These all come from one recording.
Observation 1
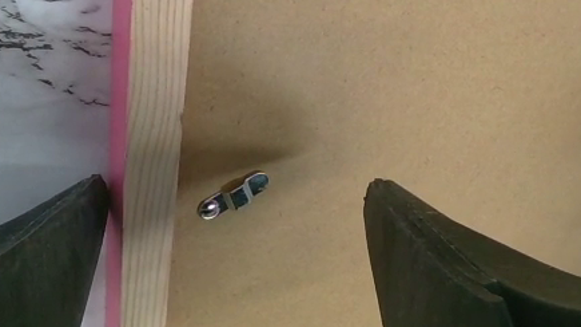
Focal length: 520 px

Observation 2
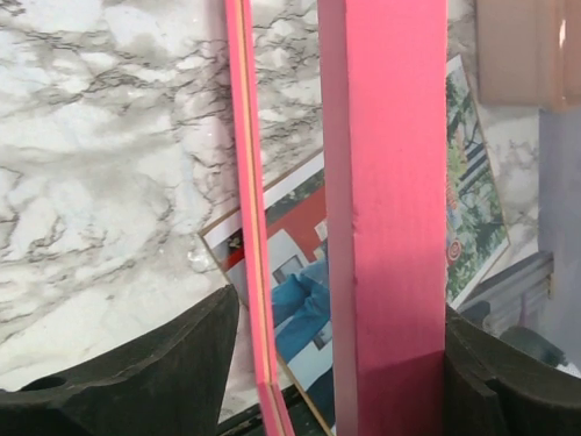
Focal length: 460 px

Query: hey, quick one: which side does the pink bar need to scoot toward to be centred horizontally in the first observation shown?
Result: right
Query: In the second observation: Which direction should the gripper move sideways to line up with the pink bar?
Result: right
